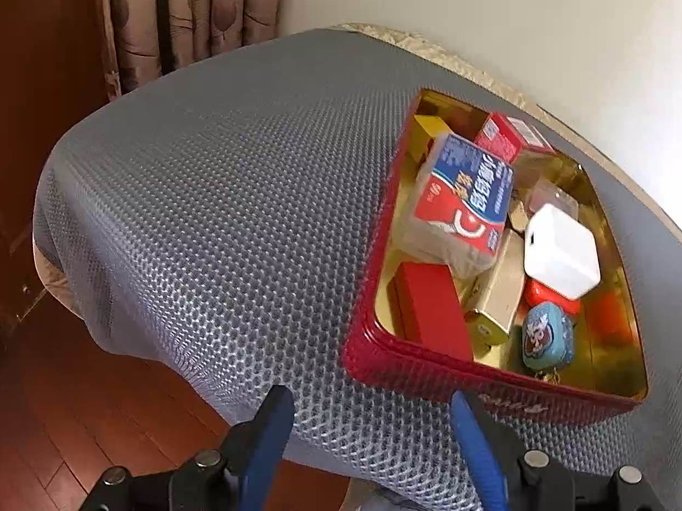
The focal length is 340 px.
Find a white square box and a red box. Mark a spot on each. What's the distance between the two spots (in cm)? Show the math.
White square box: at (560, 251), depth: about 18.7 cm
Red box: at (429, 309), depth: about 17.7 cm
Gap in the image plane: about 9.4 cm
Depth gap = 18.7 - 17.7 = 1.0 cm
Straight-line distance = sqrt(gap in the image plane^2 + depth gap^2) = sqrt(9.4^2 + 1.0^2) = 9.5 cm
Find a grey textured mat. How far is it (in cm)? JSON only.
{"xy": [201, 208], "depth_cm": 20.3}
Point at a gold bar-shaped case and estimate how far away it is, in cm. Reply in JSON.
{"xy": [499, 296], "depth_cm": 19.3}
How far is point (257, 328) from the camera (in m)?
0.17
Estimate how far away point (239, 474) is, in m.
0.07
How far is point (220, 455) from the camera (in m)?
0.07
